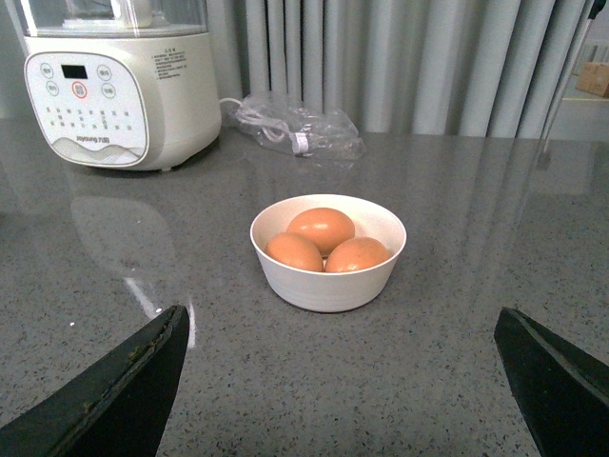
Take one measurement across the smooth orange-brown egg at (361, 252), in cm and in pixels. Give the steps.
Physical size: about 4.5 cm
Edge pixels: (326, 260), (386, 248)
Apparent size = sqrt((386 - 326)^2 + (260 - 248)^2) = 61 px
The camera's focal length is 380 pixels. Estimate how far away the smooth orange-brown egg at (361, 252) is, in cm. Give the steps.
Distance = focal length * physical size / apparent size = 380 * 4.5 / 61 = 28.0 cm
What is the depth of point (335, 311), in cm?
27.6
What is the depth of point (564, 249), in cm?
35.1
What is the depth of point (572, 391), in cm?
7.5
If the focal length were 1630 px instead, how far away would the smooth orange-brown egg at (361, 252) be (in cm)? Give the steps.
Distance = focal length * physical size / apparent size = 1630 * 4.5 / 61 = 120.2 cm
